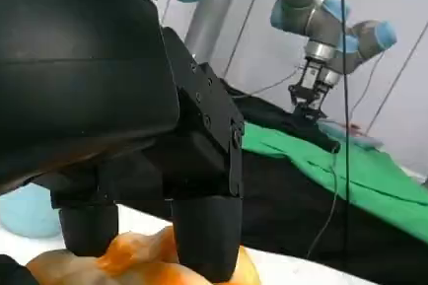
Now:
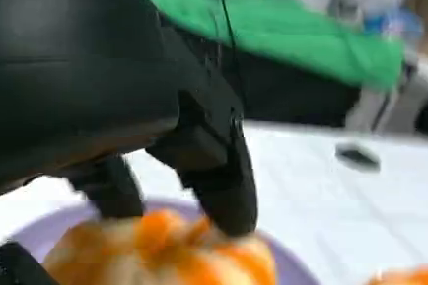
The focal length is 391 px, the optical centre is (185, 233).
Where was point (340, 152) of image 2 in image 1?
out of view
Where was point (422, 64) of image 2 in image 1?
out of view
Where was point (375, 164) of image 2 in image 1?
out of view
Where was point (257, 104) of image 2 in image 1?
[356, 256]
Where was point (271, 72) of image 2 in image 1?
[376, 232]
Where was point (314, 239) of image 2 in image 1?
out of view
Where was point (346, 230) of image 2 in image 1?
out of view
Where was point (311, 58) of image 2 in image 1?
[416, 230]
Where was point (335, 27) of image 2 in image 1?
out of view
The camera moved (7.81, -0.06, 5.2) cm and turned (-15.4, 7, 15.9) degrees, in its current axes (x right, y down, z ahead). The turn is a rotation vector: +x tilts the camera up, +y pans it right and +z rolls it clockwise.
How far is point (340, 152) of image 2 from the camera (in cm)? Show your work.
Same point in image 1: out of view, so can't triangulate
Estimated depth ~ 51.8 cm
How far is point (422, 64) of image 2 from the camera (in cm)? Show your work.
Same point in image 1: out of view, so can't triangulate
Estimated depth ~ 86.8 cm
